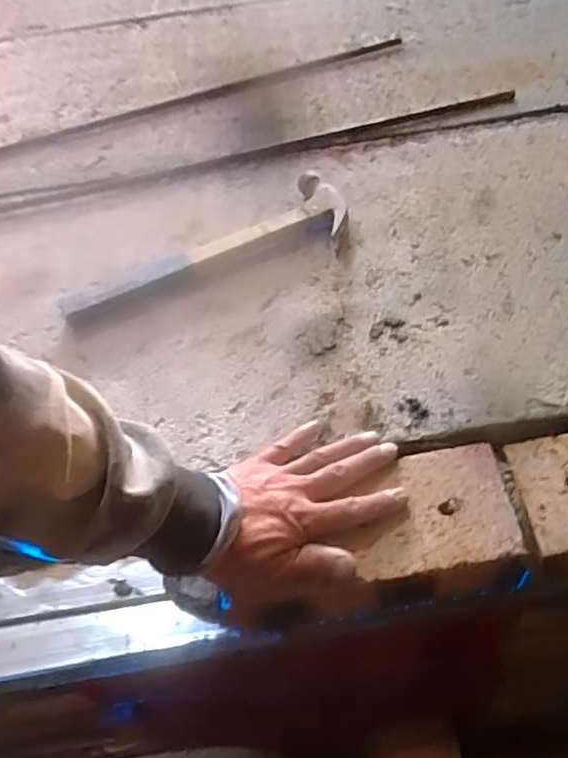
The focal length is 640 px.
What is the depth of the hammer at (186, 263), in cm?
71.7
